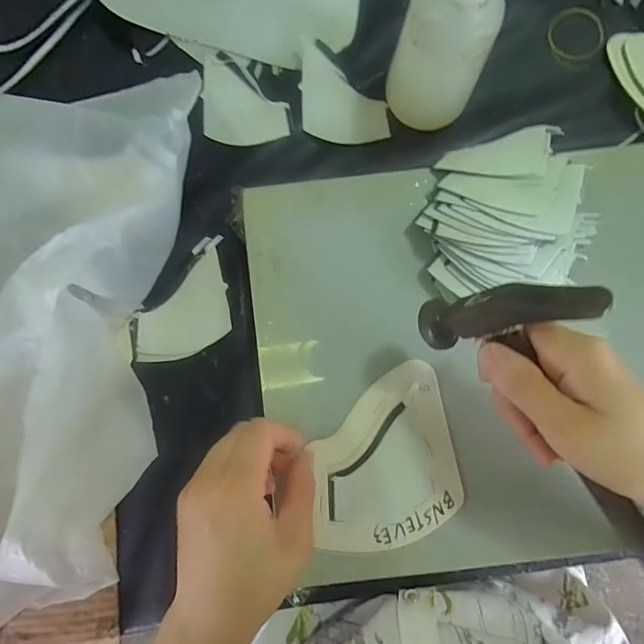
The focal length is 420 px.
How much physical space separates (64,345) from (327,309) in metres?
0.170

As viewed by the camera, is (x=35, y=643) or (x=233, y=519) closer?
(x=233, y=519)

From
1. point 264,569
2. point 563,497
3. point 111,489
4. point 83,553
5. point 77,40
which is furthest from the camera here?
point 77,40

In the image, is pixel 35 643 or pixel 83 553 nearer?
pixel 83 553

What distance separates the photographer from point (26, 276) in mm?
235

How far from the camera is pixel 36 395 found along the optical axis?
0.238 m

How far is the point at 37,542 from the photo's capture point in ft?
0.719

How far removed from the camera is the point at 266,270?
0.311 m

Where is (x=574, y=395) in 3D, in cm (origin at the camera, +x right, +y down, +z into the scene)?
(12.3, 3.6, 20.4)

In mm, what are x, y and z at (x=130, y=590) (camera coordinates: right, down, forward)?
(-139, 196, 306)

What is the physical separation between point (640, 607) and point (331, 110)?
4.465ft

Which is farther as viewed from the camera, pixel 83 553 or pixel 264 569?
pixel 83 553

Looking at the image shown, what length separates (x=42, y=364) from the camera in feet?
0.800

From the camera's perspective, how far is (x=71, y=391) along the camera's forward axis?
253 millimetres

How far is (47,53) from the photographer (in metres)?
0.351

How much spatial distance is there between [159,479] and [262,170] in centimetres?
25.2

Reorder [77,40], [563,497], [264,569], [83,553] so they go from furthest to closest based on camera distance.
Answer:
[77,40] → [563,497] → [83,553] → [264,569]

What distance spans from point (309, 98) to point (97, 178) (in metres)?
0.170

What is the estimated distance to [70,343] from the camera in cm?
25.4

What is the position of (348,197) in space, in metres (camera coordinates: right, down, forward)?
(0.020, -0.094, 0.318)

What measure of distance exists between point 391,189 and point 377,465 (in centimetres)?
20.3

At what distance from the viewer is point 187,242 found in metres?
0.325

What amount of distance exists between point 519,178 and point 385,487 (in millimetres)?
238
